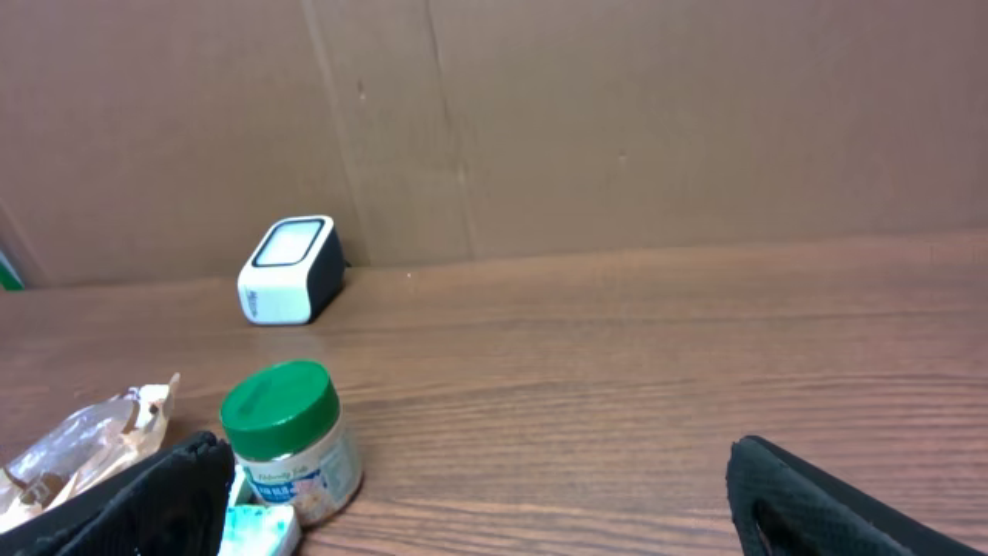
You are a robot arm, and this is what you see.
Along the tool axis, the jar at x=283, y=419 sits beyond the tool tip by 5.9 inches.
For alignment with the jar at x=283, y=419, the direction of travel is left.
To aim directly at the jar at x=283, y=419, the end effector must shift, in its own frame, down.
